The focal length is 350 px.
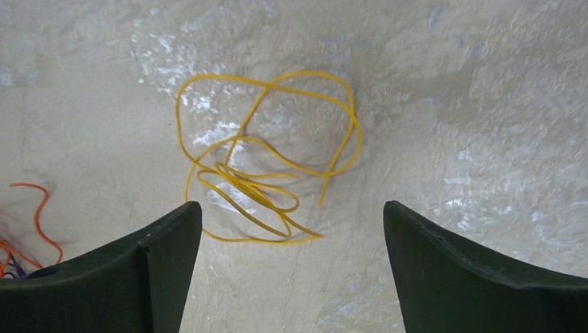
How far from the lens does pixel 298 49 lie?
19.2 cm

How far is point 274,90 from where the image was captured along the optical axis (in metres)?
0.200

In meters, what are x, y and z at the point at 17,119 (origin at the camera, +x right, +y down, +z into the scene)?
(-0.189, -0.032, 0.236)

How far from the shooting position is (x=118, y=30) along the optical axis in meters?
0.207

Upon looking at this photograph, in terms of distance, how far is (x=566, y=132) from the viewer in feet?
0.586

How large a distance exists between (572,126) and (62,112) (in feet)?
0.991

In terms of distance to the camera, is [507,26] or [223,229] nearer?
[507,26]

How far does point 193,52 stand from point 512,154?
0.188 m

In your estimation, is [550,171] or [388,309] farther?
[388,309]

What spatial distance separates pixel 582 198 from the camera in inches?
7.30

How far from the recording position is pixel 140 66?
0.211 meters

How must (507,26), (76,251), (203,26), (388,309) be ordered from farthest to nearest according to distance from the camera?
1. (76,251)
2. (388,309)
3. (203,26)
4. (507,26)

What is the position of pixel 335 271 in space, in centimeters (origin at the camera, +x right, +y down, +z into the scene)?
(2.7, 6.8, 22.3)

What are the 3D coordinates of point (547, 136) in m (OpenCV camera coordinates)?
(0.134, -0.016, 0.181)

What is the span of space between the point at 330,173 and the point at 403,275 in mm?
92

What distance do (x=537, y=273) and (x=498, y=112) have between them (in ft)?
0.436

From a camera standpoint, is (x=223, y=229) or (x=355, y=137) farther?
(x=223, y=229)

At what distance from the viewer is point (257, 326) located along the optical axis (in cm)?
24.5

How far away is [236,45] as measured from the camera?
197mm

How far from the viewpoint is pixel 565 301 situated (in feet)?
0.161

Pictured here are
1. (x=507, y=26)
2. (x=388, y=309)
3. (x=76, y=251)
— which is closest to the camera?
(x=507, y=26)

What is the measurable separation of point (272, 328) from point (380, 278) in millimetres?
86

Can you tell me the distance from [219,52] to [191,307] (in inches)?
7.07
